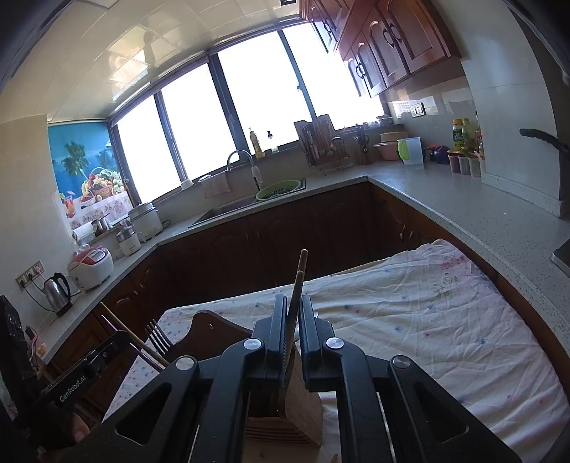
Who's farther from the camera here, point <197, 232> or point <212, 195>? I think point <212, 195>.
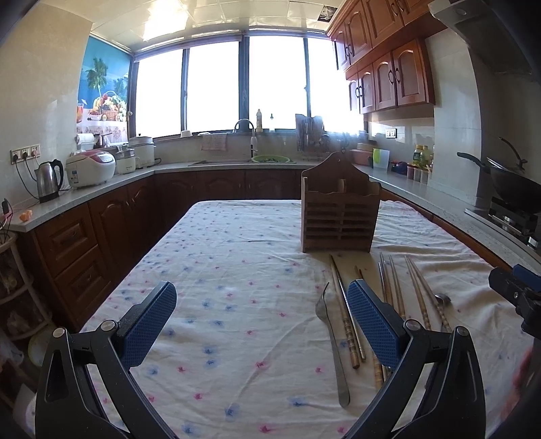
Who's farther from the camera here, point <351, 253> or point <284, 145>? I think point <284, 145>.
